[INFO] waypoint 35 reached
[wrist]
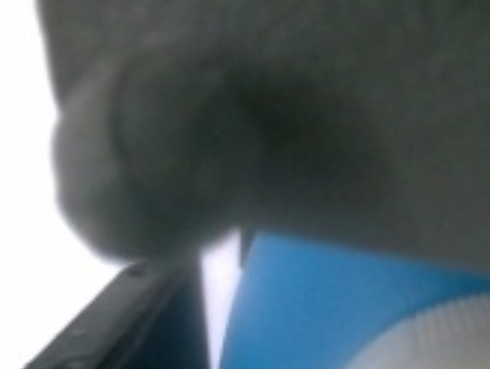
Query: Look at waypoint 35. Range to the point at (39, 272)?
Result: 39.6 cm
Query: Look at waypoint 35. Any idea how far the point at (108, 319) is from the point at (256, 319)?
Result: 2.3 cm
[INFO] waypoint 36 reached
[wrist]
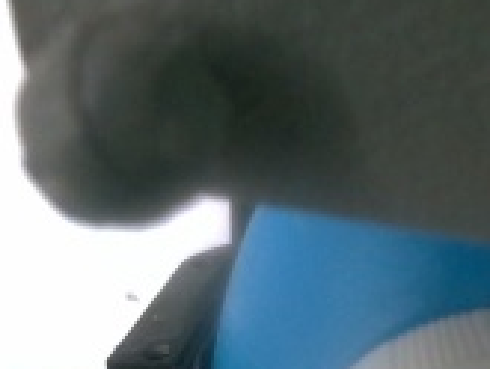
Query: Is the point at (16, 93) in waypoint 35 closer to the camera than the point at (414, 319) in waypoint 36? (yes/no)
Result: No
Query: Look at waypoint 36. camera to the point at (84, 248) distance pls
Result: 37.4 cm
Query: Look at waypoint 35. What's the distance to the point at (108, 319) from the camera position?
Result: 10.4 cm
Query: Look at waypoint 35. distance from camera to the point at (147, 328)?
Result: 10.3 cm
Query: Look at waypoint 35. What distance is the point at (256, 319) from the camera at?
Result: 9.9 cm
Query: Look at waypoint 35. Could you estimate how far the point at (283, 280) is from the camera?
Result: 9.1 cm
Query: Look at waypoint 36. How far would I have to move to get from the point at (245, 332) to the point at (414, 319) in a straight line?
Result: 2.6 cm
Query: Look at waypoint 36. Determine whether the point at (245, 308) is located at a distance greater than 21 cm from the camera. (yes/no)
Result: No
